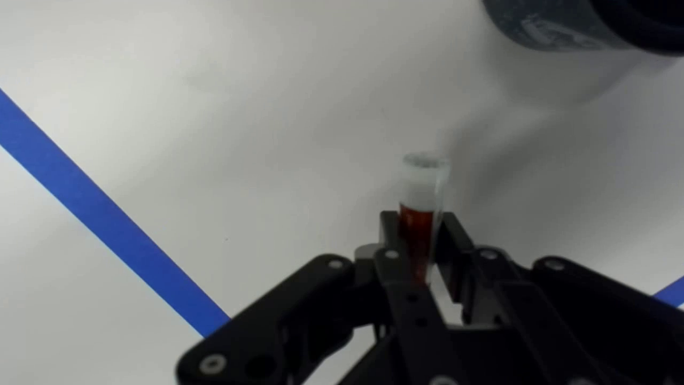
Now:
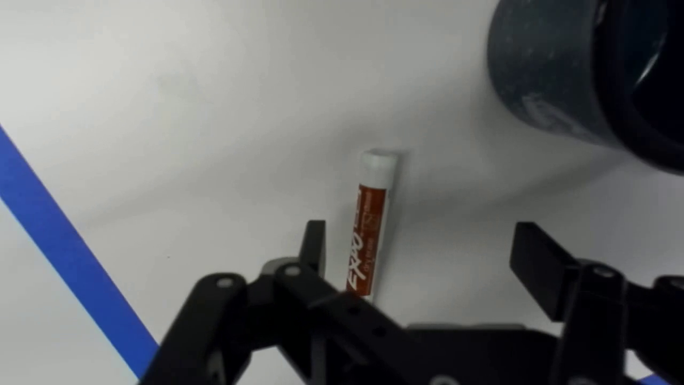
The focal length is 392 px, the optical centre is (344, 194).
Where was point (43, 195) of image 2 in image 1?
[106, 204]
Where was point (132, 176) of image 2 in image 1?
[179, 171]
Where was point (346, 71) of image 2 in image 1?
[351, 35]
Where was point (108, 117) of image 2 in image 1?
[147, 122]
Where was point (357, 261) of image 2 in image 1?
moved
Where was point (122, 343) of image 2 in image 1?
[199, 323]
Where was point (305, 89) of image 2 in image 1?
[317, 59]
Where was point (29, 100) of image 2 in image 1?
[78, 120]
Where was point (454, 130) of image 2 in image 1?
[462, 69]
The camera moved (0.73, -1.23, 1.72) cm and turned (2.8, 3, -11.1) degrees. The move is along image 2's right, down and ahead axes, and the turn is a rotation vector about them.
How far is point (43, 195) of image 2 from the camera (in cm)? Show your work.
Match in image 1: (106, 204)
Lens distortion: small
Without the rotation = (106, 204) rotated by (-2.8, -3, 11.1) degrees = (78, 174)
Shift in x = 78 - 43 = 35 px
Pixels from centre = 78 - 344 = -266 px
Depth = (focal length · move right - pixels from centre · move ahead) / shift = (392 · 0.73 - (-266) · 1.72) / 35 = (286.16 - (-457.52)) / 35 = 743.68 / 35 = 21.2 cm
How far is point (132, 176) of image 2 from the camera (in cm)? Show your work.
Match in image 1: (179, 171)
Lens distortion: small
Without the rotation = (179, 171) rotated by (-2.8, -3, 11.1) degrees = (161, 156)
Shift in x = 161 - 132 = 29 px
Pixels from centre = 161 - 344 = -183 px
Depth = (focal length · move right - pixels from centre · move ahead) / shift = (392 · 0.73 - (-183) · 1.72) / 29 = (286.16 - (-314.76)) / 29 = 600.92 / 29 = 20.7 cm
